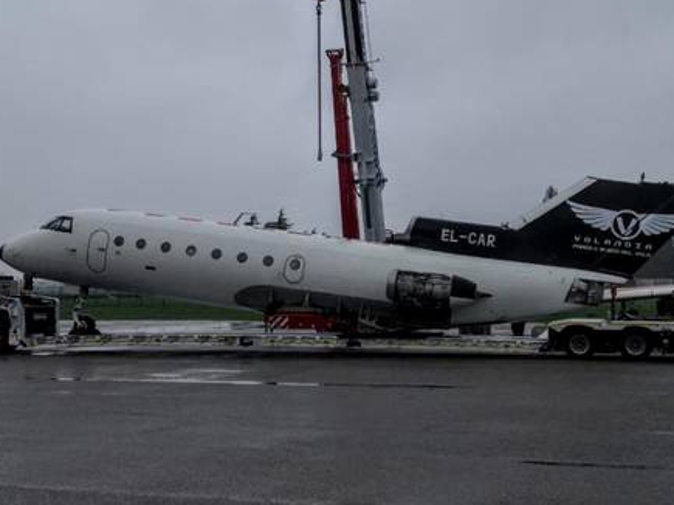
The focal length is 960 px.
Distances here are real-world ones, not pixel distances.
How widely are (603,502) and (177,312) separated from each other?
60.1 m

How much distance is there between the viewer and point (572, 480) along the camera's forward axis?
9.08 metres

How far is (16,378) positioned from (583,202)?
15.1 meters

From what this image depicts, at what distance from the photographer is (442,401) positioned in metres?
15.2

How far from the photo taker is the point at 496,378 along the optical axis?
19.0m

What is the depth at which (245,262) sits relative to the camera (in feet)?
88.0

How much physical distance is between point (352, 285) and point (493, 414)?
1281 centimetres

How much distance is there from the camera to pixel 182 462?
9.95 m

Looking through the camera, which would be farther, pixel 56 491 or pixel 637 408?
pixel 637 408

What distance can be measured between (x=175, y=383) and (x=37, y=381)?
263 cm

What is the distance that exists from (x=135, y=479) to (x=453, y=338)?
703 inches

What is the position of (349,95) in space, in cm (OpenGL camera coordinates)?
(45, 572, -3495)

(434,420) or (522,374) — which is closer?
(434,420)

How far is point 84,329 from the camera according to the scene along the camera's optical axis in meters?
28.3

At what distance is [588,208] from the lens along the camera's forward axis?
2579 cm

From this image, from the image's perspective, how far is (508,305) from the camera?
1032 inches

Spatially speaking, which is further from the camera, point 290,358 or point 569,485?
point 290,358

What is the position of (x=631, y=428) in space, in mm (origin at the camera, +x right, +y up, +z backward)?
(3718, -2219, -12372)

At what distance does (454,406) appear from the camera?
14578mm

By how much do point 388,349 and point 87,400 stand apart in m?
14.2

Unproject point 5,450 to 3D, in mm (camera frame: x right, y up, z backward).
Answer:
(-3657, -2178, -10630)

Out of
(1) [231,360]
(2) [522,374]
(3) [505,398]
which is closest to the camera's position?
(3) [505,398]

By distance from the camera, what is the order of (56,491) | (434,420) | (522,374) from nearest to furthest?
(56,491) → (434,420) → (522,374)
